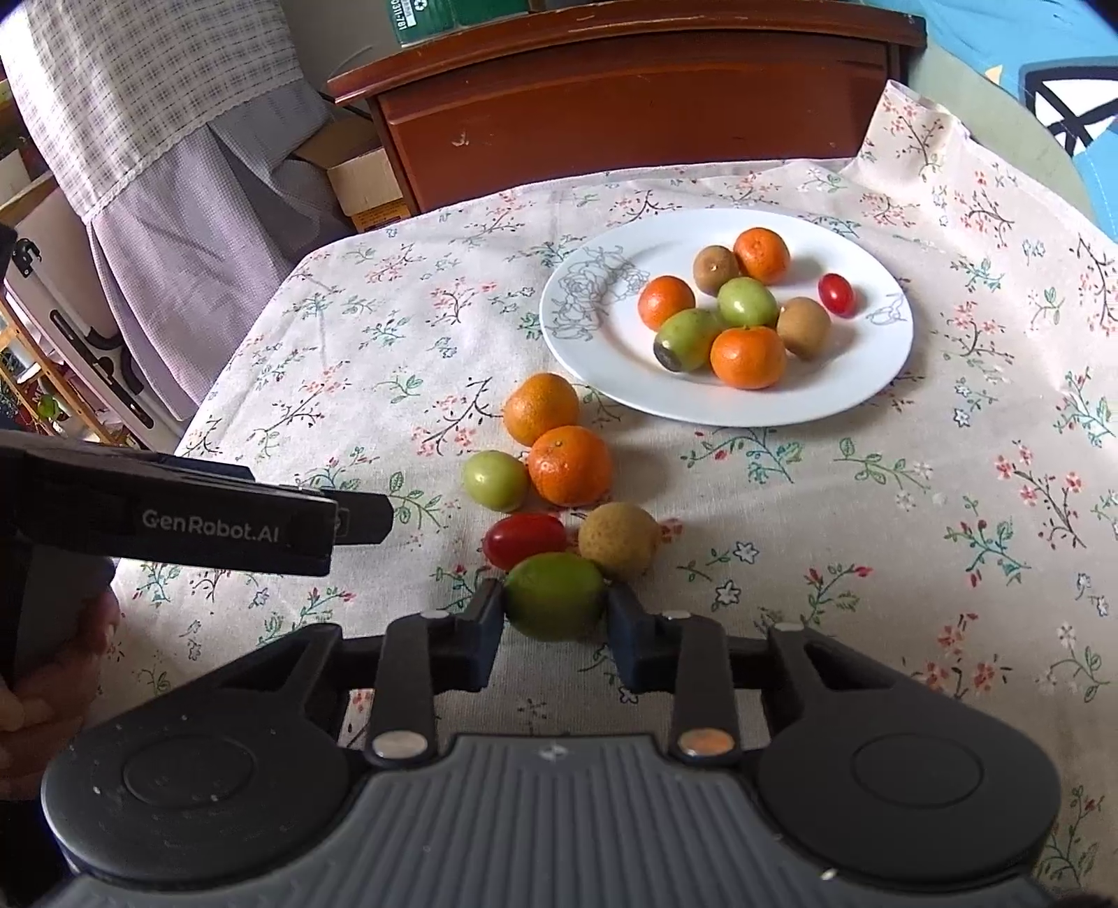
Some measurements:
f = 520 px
Question: Pretend the robot grabs the white plate seen at column 825, row 399 and brings it to the red tomato seen at column 525, row 539. Does the gripper carry it left or right in the frame?
Answer: left

Question: in this photo, which way does the yellow-brown fruit seen at column 619, row 539 have to slide to end up at the white plate seen at column 825, row 399: right or left?
Answer: right

Question: Which horizontal direction should the cherry tomato seen at column 836, row 294 be moved so that it is in the centre of the image, not off to one side?
Answer: left

